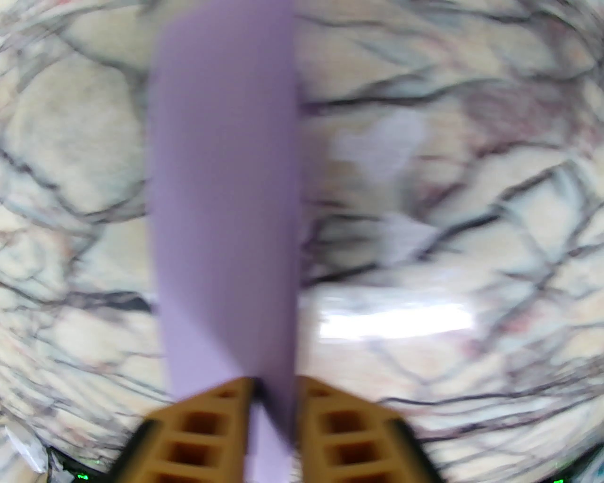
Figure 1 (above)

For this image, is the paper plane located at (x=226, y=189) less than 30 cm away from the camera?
yes
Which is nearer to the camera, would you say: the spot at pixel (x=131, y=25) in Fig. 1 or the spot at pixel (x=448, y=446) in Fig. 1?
the spot at pixel (x=131, y=25) in Fig. 1
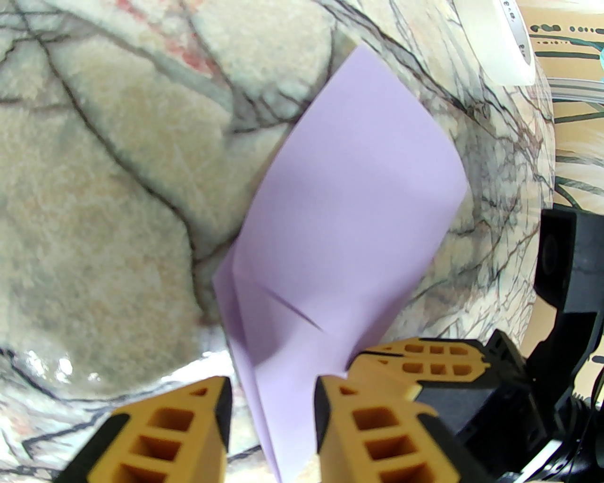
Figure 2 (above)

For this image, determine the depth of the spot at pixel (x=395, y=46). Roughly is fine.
12 cm
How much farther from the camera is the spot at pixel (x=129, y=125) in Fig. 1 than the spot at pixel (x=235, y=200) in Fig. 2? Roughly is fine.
3 cm
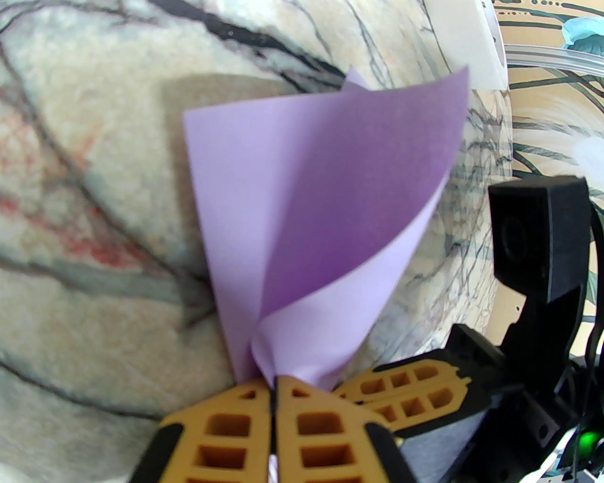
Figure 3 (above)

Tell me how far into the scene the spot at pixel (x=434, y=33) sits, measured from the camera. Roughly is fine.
14 cm
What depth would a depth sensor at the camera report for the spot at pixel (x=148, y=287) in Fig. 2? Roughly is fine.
9 cm
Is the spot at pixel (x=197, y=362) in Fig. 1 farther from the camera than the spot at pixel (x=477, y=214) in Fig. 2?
no
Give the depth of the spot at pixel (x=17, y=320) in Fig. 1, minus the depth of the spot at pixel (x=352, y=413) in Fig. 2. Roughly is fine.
13 cm
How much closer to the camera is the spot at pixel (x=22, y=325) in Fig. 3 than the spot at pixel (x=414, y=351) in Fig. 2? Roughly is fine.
9 cm
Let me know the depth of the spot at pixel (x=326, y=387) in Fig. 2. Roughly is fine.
8 cm
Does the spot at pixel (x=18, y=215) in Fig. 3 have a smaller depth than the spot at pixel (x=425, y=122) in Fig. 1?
yes
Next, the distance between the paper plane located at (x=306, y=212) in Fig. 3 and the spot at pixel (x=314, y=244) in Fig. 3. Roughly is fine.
1 cm
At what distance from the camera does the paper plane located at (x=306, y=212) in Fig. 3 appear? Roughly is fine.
8 cm
